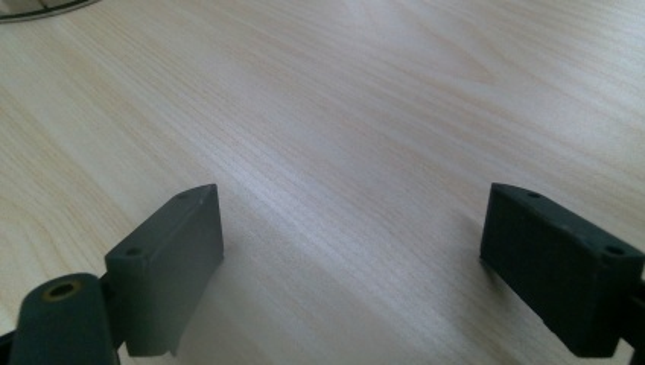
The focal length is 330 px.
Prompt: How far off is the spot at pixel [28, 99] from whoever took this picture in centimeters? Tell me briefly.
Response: Looks like 13.5 cm.

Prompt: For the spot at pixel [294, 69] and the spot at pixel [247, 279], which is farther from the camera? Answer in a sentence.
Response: I think the spot at pixel [294, 69].

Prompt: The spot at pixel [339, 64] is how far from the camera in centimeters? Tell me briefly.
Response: Maybe 14.3 cm.

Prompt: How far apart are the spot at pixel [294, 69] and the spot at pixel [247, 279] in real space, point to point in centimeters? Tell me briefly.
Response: approx 8.9 cm

